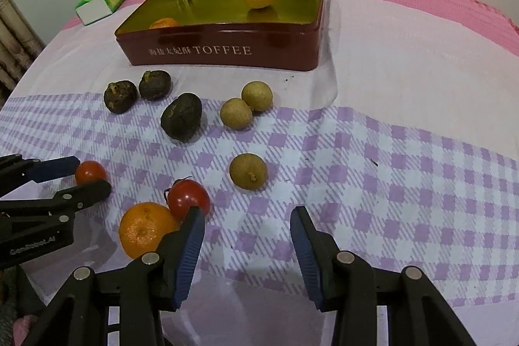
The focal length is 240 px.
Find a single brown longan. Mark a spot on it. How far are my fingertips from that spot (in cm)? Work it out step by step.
Where the fingertips would meet: at (248, 216), depth ≈ 12.9 cm
Single brown longan: at (248, 171), depth ≈ 14.9 cm
Ahead = object depth - fingertip depth = 14.9 - 12.9 = 2.0 cm
Right of the fingertips ≈ 0.0 cm
Down from the fingertips ≈ -2.3 cm
Straight-line distance = √(ahead² + right² + down²) = √(2.0² + 0.0² + (-2.3)²) = 3.0 cm
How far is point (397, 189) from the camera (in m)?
0.144
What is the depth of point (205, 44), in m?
0.212
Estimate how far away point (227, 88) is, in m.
0.216
